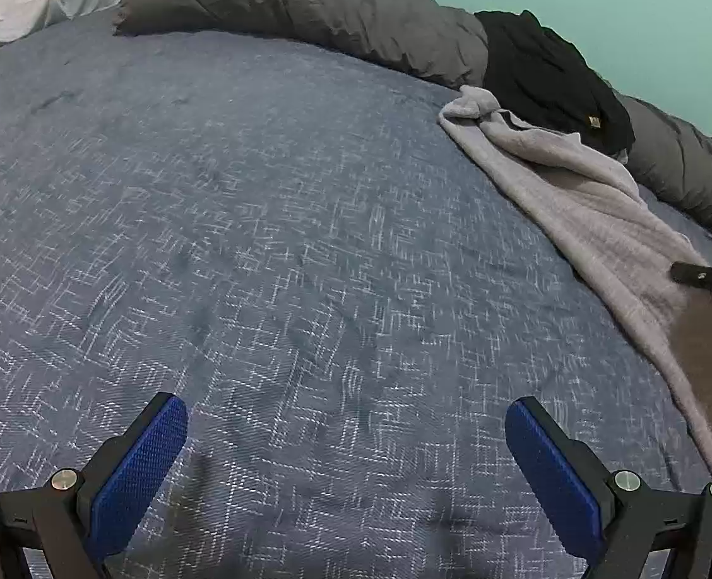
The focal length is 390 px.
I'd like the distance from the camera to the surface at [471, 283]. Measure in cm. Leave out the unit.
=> 28
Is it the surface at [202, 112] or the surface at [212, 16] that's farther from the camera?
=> surface at [212, 16]
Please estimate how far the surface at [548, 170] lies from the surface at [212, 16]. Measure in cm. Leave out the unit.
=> 65
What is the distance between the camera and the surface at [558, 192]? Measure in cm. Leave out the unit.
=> 42
